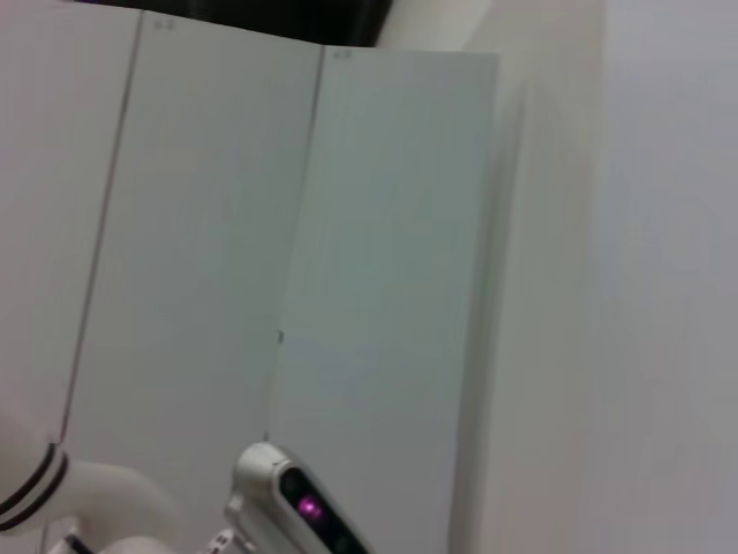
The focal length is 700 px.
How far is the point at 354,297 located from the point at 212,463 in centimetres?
43.5

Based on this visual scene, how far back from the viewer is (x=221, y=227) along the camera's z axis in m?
1.47

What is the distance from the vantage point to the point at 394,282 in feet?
4.63

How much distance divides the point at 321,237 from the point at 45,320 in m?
0.58

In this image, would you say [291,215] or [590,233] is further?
[291,215]

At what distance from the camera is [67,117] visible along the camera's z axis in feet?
4.84

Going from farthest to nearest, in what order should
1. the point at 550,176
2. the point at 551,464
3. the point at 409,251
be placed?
the point at 409,251, the point at 550,176, the point at 551,464

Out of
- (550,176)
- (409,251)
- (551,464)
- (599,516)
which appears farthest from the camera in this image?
(409,251)

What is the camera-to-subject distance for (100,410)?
1404mm

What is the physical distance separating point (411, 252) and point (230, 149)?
44.8 cm

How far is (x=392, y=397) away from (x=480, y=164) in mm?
504

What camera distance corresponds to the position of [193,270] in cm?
145.3

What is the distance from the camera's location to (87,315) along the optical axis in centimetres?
143.3

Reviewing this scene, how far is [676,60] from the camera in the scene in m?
0.81

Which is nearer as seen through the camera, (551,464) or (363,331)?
(551,464)

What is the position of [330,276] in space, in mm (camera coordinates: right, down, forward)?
(-95, -7, 1431)

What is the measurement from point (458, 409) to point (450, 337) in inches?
5.52

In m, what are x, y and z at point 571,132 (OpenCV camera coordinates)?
(0.314, -0.238, 1.131)

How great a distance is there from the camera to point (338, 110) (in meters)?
1.49

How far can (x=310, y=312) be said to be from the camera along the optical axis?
1424 millimetres

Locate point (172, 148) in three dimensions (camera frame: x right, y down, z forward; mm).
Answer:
(-432, -279, 1485)

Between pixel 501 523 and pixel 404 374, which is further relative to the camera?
pixel 404 374

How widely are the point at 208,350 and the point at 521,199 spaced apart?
2.282 feet
